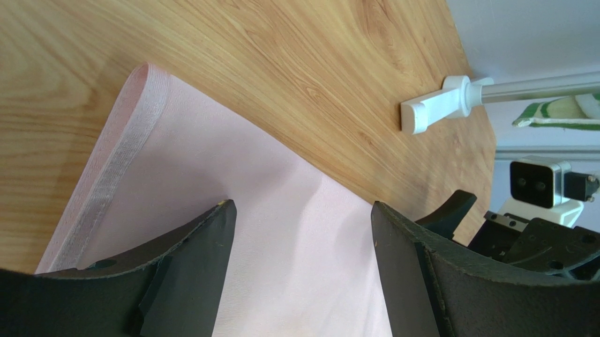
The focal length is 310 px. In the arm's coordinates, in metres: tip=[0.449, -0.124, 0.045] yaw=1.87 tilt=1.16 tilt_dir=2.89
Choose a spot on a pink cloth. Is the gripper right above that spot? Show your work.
Pink cloth: pixel (182, 157)
Spot straight below the gripper: (258, 205)
Gap right in the picture ≈ -0.048 m
Gap up in the picture ≈ 0.024 m
Picture right, in the arm's axes = (cos(yaw), sin(yaw)) = (cos(1.87), sin(1.87)) = (-0.295, 0.956)
Picture up, in the arm's axes = (-sin(yaw), cos(yaw)) = (-0.956, -0.295)
Move = gap right × picture right + gap up × picture up = -0.048 × (-0.295, 0.956) + 0.024 × (-0.956, -0.295) = (-0.009, -0.053) m
New position = tip + move = (0.449, -0.124) + (-0.009, -0.053) = (0.440, -0.177) m
Distance to move = √((-0.009)² + (-0.053)²) = 0.054 m
Lined up (within 0.02 m)? 0.054 ≥ 0.02, so no
